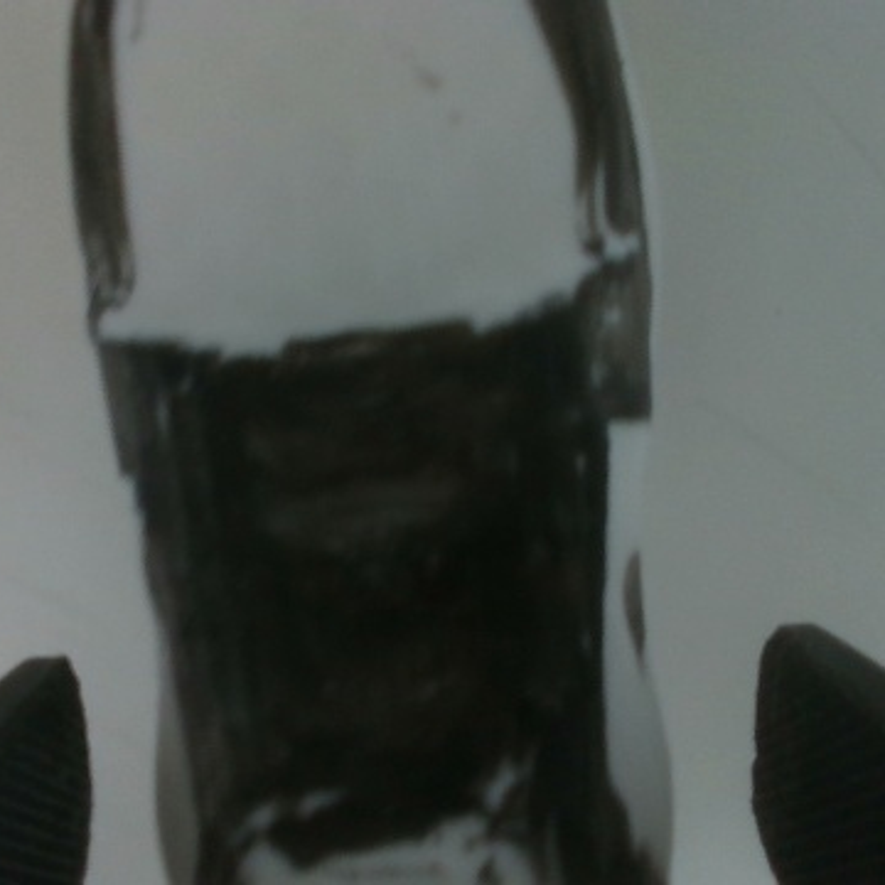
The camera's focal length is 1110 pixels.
| the shoe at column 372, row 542 vertical alignment error from the tool axis, hand camera | Up: 1.4 in. |
